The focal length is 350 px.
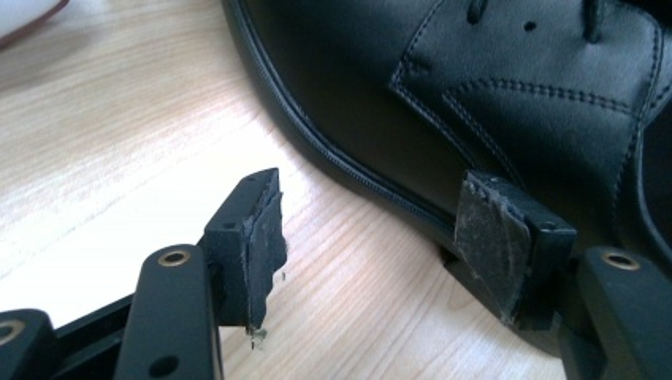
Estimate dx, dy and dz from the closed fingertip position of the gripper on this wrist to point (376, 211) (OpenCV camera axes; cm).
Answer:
(0.9, 0.8, 5.4)

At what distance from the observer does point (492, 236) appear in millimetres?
85

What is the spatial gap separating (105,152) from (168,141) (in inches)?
0.95

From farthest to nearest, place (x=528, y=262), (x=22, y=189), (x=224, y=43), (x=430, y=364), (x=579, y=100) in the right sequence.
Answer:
(x=224, y=43)
(x=430, y=364)
(x=22, y=189)
(x=579, y=100)
(x=528, y=262)

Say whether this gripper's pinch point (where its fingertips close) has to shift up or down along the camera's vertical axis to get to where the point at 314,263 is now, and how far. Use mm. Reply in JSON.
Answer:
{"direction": "down", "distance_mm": 30}

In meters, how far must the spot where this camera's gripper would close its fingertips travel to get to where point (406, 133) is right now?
0.032

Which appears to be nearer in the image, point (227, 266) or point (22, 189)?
point (227, 266)

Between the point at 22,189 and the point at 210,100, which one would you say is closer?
the point at 22,189

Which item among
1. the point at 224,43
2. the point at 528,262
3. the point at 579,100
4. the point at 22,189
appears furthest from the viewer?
the point at 224,43

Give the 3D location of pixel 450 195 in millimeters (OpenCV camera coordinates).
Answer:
(44, 2, 133)

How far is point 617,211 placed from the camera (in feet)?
0.315

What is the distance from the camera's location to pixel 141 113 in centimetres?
14.8

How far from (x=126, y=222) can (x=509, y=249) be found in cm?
13.2

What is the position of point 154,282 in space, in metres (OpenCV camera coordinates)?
(-0.033, 0.017, 0.062)

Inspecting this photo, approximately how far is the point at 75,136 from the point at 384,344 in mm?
153

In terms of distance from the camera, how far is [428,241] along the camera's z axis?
16.9 centimetres

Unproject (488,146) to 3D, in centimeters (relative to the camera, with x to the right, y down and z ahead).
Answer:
(4.9, -1.4, 11.1)

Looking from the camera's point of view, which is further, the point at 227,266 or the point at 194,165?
the point at 194,165

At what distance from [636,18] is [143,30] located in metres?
0.190

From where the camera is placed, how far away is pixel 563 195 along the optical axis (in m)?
0.104

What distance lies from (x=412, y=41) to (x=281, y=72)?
6.1 centimetres

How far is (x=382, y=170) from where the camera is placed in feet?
0.477

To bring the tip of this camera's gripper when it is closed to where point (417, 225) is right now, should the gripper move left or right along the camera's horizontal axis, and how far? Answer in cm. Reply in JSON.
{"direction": "right", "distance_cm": 2.6}

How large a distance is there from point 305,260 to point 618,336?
11.2cm

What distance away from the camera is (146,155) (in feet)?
0.468

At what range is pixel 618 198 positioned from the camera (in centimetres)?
9.5

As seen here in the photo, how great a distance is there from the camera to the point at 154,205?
0.450ft
